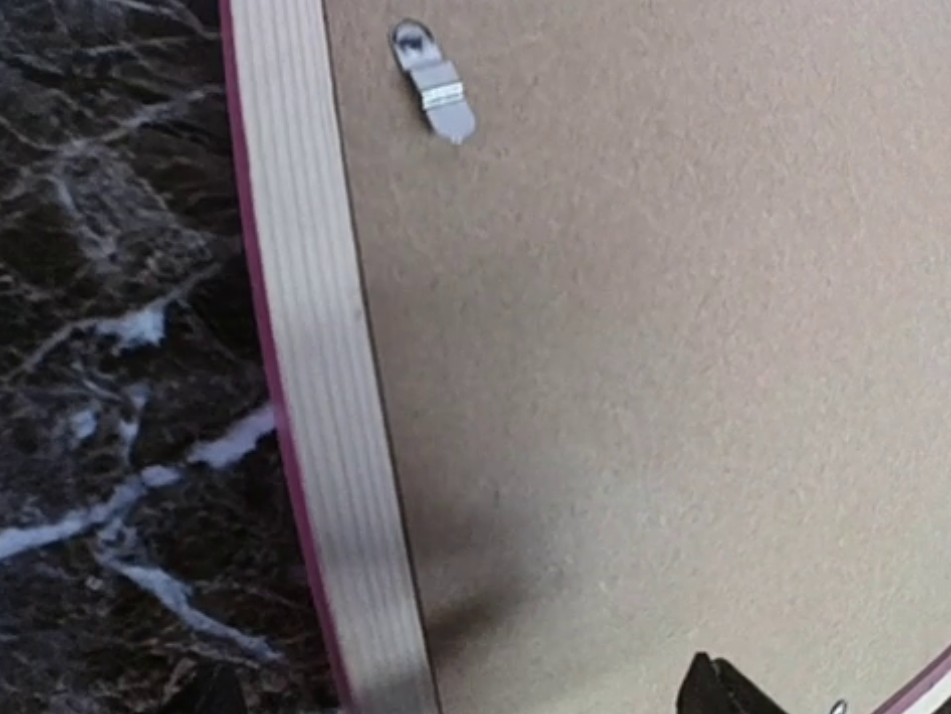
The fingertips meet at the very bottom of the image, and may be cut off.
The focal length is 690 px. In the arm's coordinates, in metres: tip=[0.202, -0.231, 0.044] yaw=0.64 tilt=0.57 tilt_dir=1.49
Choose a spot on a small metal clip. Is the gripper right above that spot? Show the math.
Small metal clip: pixel (433, 75)
Spot straight below the gripper: (416, 651)
Error right in the picture ≈ 0.006 m
Error up in the picture ≈ 0.102 m
Picture right, in the arm's axes = (cos(yaw), sin(yaw)) = (cos(0.64), sin(0.64)) = (0.802, 0.597)
Picture up, in the arm's axes = (-sin(yaw), cos(yaw)) = (-0.597, 0.802)
Move = error right × picture right + error up × picture up = 0.006 × (0.802, 0.597) + 0.102 × (-0.597, 0.802) = (-0.056, 0.085) m
Target = tip + move = (0.202, -0.231) + (-0.056, 0.085) = (0.146, -0.146) m
Length of the move = √((-0.056)² + 0.085²) = 0.102 m
Lined up (within 0.02 m)? 0.102 ≥ 0.02, so no
